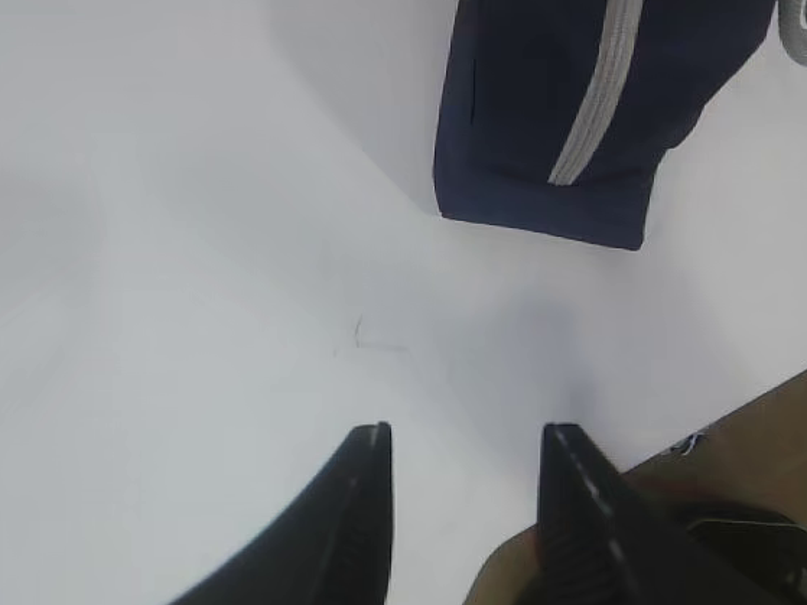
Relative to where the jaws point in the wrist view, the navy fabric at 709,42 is 0.06 metres up.
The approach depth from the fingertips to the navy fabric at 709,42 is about 0.25 metres.
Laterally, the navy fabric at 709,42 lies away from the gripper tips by 0.11 metres right.
